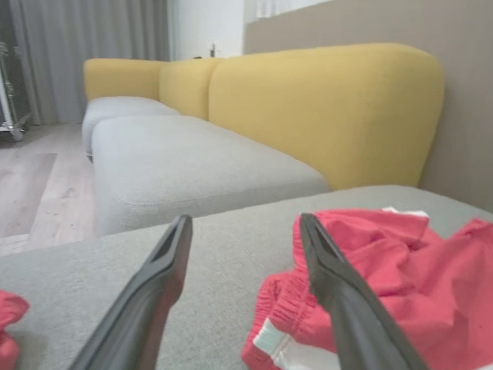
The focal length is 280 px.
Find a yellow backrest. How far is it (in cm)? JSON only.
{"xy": [337, 105], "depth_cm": 75.4}
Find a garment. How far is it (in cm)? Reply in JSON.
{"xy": [490, 331], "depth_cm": 20.2}
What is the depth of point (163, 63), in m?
2.493
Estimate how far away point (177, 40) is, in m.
2.838
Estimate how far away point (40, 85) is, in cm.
271.1
